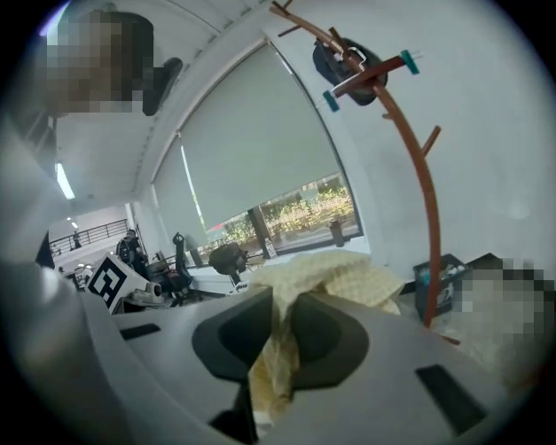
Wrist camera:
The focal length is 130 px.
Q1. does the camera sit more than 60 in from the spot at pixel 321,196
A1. No.

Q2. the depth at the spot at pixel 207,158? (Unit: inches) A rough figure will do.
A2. The depth is 54 in.

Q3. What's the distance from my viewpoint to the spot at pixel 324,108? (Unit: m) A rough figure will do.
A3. The camera is 0.62 m from the spot at pixel 324,108.

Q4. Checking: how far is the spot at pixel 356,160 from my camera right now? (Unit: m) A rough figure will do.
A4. 0.63 m or so.

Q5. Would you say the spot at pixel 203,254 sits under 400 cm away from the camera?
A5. Yes.

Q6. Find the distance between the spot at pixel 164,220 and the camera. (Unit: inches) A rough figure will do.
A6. 92 in or so.

